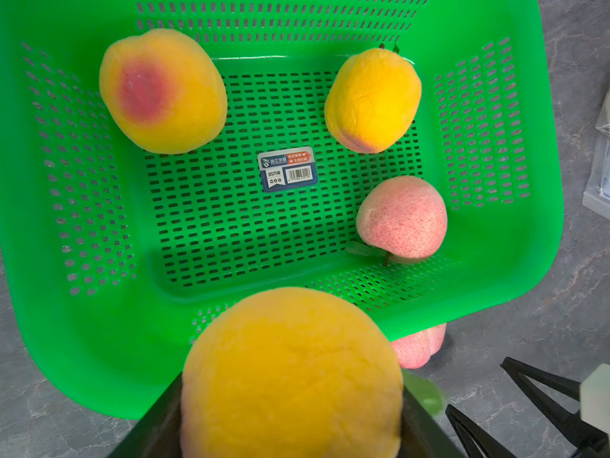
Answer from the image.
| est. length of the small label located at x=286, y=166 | 5 centimeters |
